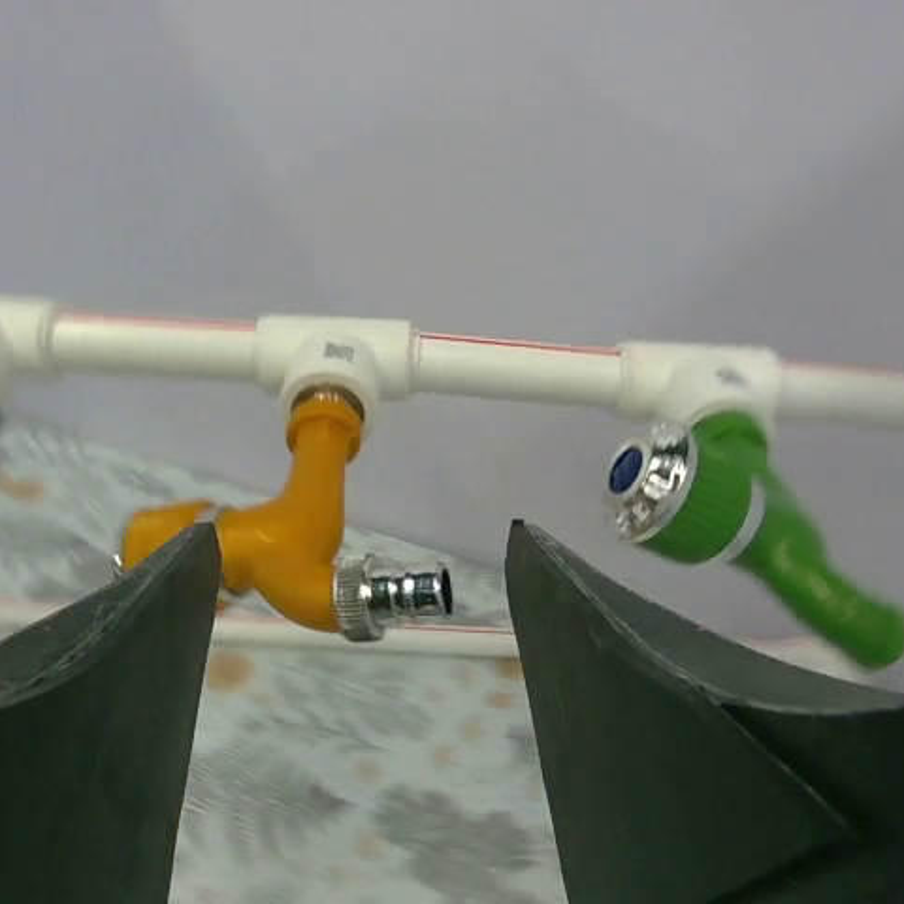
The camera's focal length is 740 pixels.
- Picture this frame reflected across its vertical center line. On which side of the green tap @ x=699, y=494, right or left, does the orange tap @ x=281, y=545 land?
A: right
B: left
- A
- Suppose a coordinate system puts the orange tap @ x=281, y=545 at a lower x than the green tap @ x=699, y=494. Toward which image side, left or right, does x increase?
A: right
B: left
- A
